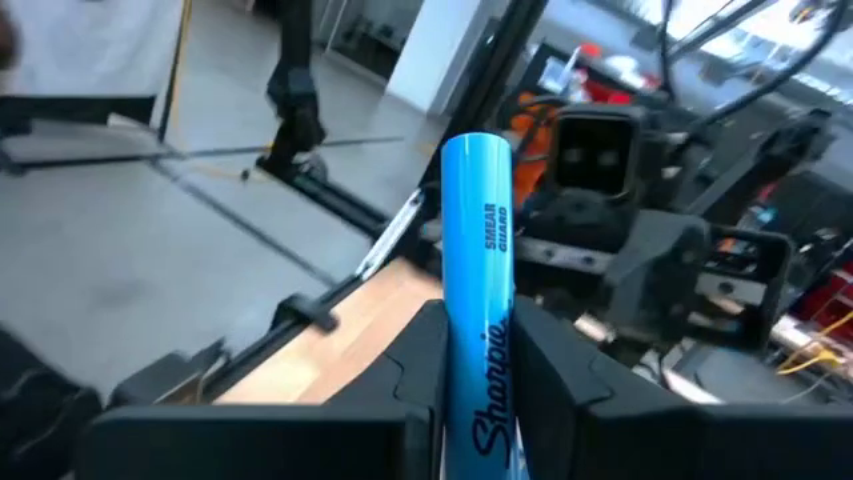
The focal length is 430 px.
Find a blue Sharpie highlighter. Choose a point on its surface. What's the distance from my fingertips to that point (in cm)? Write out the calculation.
Where the fingertips would meet: pixel (471, 315), depth ≈ 10.9 cm
Blue Sharpie highlighter: pixel (481, 228), depth ≈ 9.8 cm
Forward = object depth − fingertip depth = 9.8 − 10.9 = -1.1 cm
Right of the fingertips ≈ 0.1 cm
Down from the fingertips ≈ -2.2 cm
Straight-line distance = √(forward² + right² + down²) = √((-1.1)² + 0.1² + (-2.2)²) = 2.5 cm
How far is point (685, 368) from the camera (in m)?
2.451
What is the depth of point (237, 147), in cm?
279.2
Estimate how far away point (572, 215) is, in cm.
22.6
